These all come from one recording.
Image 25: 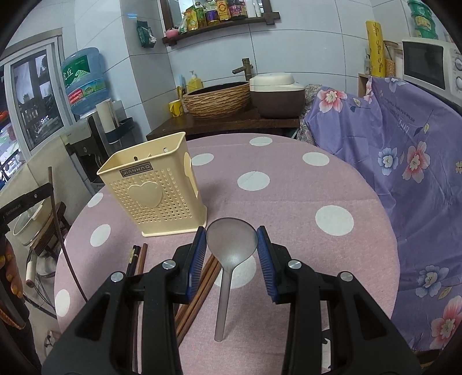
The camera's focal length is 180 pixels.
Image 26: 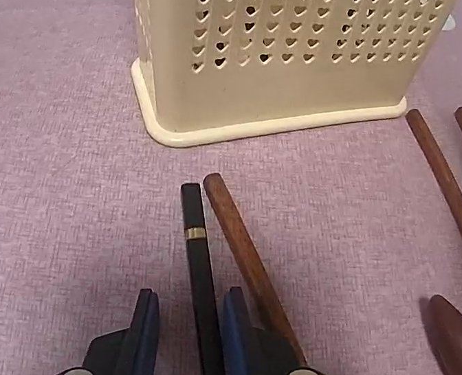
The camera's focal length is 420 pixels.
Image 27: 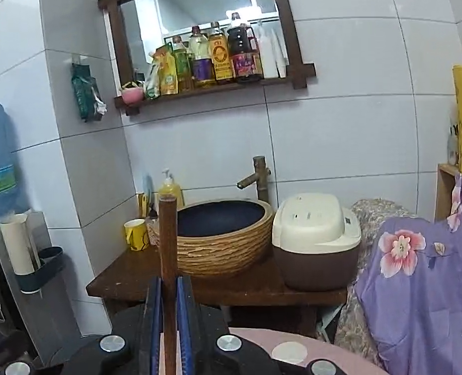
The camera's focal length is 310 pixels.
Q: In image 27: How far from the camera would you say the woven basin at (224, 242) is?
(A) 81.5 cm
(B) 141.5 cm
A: (A)
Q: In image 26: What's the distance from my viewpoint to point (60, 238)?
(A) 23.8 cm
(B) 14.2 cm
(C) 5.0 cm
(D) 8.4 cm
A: (B)
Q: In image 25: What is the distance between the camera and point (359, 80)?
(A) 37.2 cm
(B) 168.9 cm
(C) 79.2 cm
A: (C)
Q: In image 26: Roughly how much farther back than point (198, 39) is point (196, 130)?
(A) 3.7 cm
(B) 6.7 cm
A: (A)
